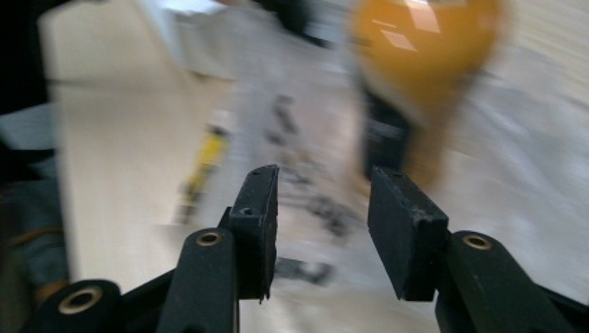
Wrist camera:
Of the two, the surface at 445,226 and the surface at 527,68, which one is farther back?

The surface at 527,68

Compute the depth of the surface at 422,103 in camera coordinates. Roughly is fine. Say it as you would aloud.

One hundred twenty-one millimetres

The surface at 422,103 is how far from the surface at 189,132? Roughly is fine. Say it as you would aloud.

Two hundred fourteen millimetres

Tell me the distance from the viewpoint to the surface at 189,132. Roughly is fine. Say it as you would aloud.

Two hundred seventy-six millimetres

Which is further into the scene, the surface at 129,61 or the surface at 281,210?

The surface at 129,61

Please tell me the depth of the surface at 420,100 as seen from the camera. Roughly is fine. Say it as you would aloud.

One hundred nineteen millimetres

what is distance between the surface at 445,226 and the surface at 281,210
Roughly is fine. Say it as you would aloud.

One hundred thirty-eight millimetres

